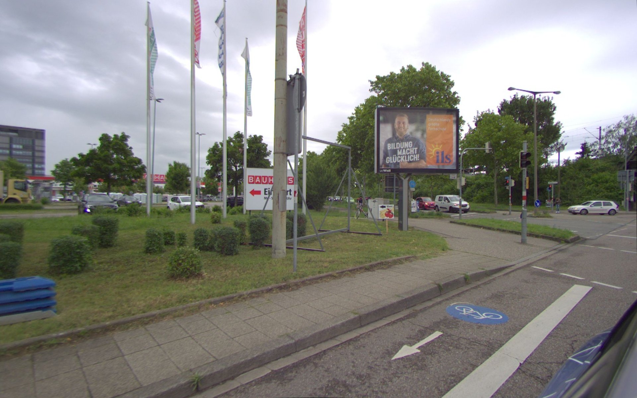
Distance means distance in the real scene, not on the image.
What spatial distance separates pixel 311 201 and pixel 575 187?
131 ft

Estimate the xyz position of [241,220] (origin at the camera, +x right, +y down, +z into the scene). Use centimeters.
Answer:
(-211, 71, 955)

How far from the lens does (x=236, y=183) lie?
29313 mm

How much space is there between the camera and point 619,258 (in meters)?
8.47

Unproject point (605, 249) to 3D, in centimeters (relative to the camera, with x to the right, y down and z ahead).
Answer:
(880, 159, 994)

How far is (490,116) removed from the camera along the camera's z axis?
44515mm

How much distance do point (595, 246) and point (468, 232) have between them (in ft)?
13.3

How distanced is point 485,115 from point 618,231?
3309cm

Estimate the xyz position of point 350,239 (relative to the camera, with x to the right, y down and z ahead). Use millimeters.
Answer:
(1112, 1331, 10184)

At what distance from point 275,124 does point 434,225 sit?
40.7 feet

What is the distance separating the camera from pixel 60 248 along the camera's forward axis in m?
5.99

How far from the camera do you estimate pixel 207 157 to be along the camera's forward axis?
29952 mm

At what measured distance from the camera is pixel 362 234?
1139cm

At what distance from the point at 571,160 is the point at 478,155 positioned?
21.4m

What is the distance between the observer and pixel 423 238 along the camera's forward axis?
35.5ft

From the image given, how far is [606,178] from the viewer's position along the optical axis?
45.4m

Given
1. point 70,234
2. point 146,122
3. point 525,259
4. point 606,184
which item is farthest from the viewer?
point 606,184

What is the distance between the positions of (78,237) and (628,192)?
56.2 m

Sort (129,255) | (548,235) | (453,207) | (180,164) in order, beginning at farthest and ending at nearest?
(180,164), (453,207), (548,235), (129,255)

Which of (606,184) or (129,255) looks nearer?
(129,255)

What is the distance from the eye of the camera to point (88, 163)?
33396mm

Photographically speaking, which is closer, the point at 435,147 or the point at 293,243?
the point at 293,243

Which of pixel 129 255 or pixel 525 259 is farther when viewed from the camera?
pixel 525 259
